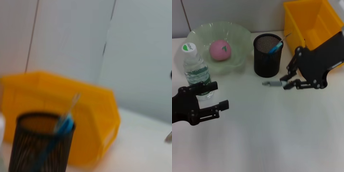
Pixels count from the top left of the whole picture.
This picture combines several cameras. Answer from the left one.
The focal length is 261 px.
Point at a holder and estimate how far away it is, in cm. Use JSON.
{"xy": [40, 148], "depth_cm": 33.5}
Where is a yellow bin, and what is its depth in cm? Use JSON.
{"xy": [91, 125], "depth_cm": 45.2}
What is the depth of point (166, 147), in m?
0.654
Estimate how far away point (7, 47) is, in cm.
51.2
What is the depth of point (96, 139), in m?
0.453
